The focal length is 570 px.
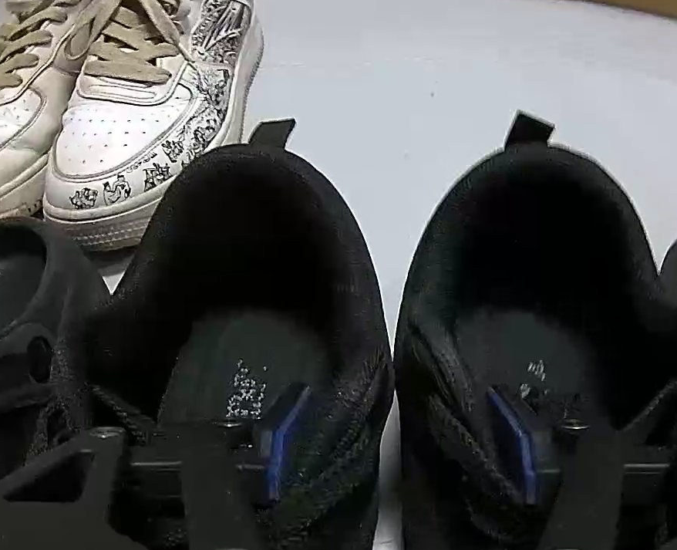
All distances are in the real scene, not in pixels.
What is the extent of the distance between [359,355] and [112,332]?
7.6 cm

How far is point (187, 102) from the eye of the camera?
1.061 feet

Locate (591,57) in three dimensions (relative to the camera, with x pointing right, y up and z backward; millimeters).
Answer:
(228, 201, -464)

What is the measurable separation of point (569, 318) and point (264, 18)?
42.8cm

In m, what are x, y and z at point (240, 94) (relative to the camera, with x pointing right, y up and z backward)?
(-0.070, 0.126, -0.388)

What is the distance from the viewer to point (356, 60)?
44.6cm

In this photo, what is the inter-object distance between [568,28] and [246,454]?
0.558 m

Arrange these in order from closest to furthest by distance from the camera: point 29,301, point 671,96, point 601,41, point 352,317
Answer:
1. point 352,317
2. point 29,301
3. point 671,96
4. point 601,41

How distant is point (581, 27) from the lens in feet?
1.676

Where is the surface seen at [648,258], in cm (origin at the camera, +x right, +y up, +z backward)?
(10.5, 0.5, -17.5)

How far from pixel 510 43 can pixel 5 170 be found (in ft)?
1.381

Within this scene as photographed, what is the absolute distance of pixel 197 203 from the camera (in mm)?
200

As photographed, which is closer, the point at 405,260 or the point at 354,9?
the point at 405,260

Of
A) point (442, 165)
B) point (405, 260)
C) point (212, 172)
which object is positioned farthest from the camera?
point (442, 165)

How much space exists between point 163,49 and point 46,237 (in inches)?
5.67

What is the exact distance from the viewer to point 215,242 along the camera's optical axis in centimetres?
21.0

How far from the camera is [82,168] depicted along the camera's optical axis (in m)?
0.278

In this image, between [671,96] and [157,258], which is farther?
[671,96]

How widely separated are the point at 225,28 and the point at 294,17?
0.555 feet

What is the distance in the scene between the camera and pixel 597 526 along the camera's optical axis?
6.2cm

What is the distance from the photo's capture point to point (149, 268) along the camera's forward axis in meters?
0.196

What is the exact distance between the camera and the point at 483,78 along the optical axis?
42.7 cm

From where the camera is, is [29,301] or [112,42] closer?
[29,301]
